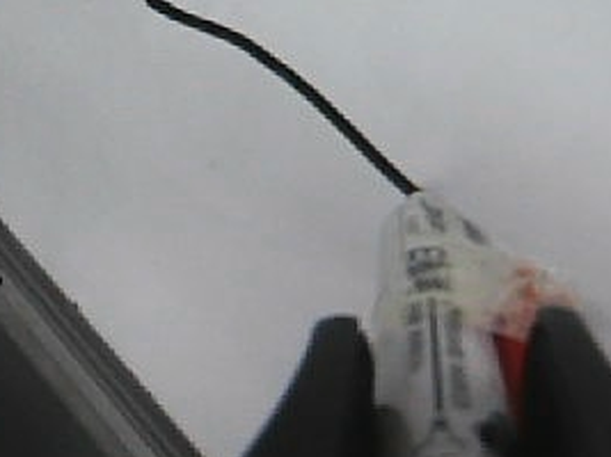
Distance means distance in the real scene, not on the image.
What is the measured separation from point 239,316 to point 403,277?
0.339 feet

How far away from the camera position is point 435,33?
208 millimetres

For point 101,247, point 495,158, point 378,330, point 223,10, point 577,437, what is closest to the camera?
point 577,437

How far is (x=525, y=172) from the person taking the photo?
0.201 metres

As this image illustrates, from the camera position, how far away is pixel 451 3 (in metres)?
0.205

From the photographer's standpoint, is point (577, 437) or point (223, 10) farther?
point (223, 10)

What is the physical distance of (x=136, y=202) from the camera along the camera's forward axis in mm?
263

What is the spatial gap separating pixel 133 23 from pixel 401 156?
0.076 meters

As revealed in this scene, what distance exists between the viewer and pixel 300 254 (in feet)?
0.775

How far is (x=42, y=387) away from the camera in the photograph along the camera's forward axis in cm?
28.1

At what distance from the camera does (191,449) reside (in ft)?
0.865

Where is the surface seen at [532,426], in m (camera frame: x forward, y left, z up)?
(0.100, -0.020, -0.017)

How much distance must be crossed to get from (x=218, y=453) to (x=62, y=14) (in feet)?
0.351

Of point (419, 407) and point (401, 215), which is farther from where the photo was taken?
point (401, 215)

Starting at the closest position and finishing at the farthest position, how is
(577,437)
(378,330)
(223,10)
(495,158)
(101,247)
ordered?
(577,437) < (378,330) < (495,158) < (223,10) < (101,247)

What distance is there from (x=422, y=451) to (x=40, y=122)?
0.652ft

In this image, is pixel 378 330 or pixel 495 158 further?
pixel 495 158

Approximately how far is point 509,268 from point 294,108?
0.060 metres

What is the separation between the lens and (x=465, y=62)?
205mm

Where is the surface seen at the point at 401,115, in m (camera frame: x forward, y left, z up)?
(0.216, -0.018, 0.022)

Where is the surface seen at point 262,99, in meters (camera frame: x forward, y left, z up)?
(0.236, 0.009, 0.027)

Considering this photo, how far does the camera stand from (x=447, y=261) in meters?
0.165
